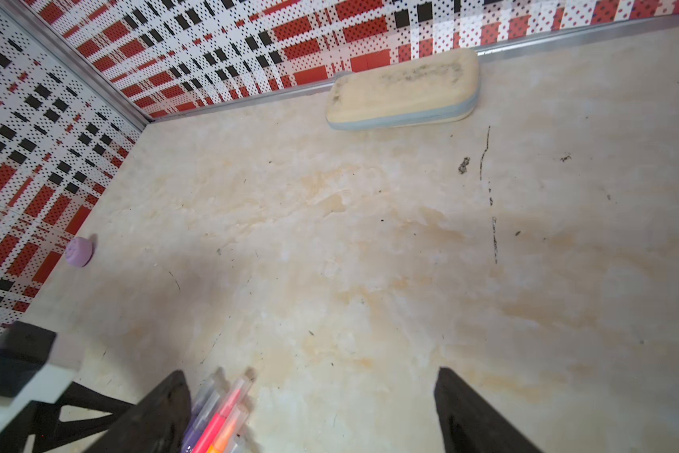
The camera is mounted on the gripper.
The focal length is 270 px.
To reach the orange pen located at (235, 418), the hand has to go left.
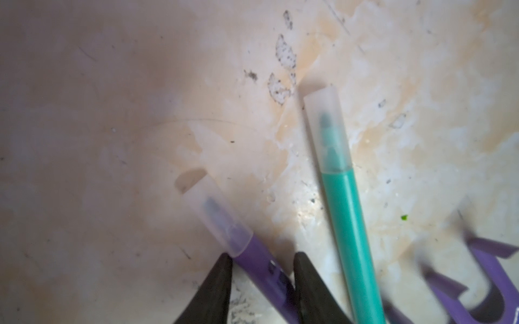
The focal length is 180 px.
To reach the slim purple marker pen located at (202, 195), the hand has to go left.
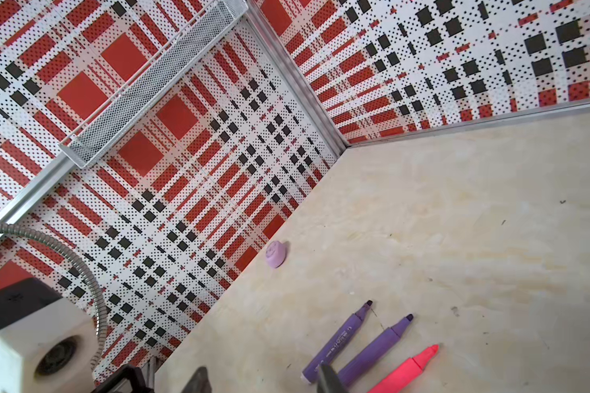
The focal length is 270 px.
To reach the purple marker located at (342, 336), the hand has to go right.
